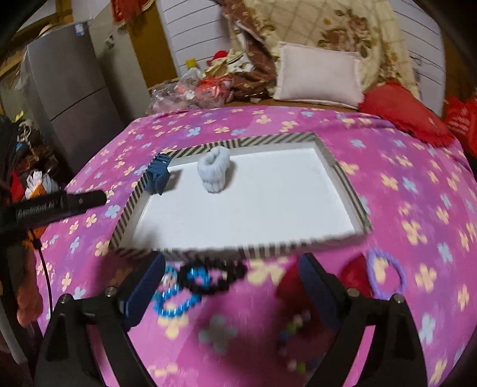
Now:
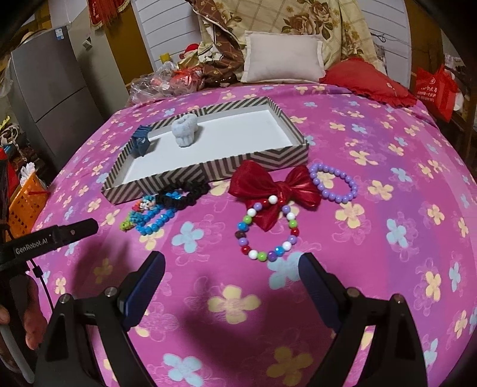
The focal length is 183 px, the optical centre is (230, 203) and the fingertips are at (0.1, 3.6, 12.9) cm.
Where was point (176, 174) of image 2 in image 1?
[205, 254]
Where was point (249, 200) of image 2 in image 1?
[295, 303]
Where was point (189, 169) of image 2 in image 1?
[222, 252]
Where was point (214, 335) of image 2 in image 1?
out of view
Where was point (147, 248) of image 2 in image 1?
[167, 334]
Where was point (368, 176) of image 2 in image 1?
[417, 261]
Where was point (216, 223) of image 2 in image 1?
[253, 323]
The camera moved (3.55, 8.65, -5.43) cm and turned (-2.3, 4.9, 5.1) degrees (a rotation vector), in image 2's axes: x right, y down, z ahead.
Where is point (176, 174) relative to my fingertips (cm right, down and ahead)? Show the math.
Same point in image 1: (205, 254)
Lens distortion: small
Corrected for the turn = (205, 254) rotated by (2.3, -4.9, -5.1) degrees = (194, 250)
Disparity in y = 250 - 174 = 76 px
Pixels from centre = 250 - 203 = 47 px
Depth = (focal length * move down - pixels from centre * move ahead) / disparity = (183 * 8.65 - 47 * (-5.43)) / 76 = (1582.95 - (-255.21)) / 76 = 1838.16 / 76 = 24.2 cm
Right of the camera ≈ -7.4 cm
Down from the camera ≈ -4.0 cm
From the fingertips = (right, down, depth) - fingertips = (-7.4, -4.0, 24.2) - (0.1, 3.6, 12.9) = (-7.5, -7.6, 11.3) cm
Would the fingertips close on that exact spot? no
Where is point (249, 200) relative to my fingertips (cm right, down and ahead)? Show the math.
Same point in image 1: (295, 303)
Lens distortion: too large to triangulate
Estimated depth ≈ 20.6 cm
Right of the camera = (x - centre x) * depth / focal length = (249 - 230) * 20.6 / 183 = 2.1 cm
Down from the camera = (y - centre y) * depth / focal length = (200 - 203) * 20.6 / 183 = -0.3 cm
From the fingertips = (right, down, depth) - fingertips = (2.1, -0.3, 20.6) - (0.1, 3.6, 12.9) = (2.0, -3.9, 7.7) cm
Would the fingertips close on that exact spot? no
